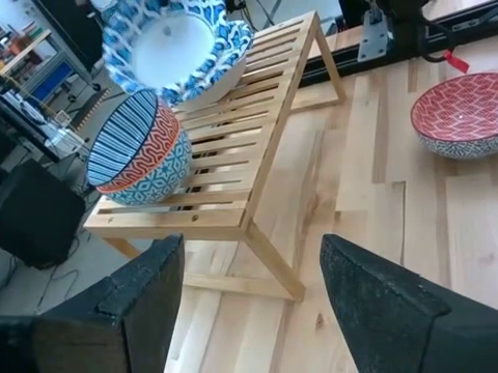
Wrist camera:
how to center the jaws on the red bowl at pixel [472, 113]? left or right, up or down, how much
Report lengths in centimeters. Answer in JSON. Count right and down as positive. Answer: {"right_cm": 30.1, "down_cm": -0.4}
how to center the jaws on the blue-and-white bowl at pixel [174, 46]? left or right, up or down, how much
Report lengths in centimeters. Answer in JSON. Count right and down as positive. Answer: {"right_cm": -8.2, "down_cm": -8.6}
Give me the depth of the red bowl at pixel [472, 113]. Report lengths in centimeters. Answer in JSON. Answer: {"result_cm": 41.6}
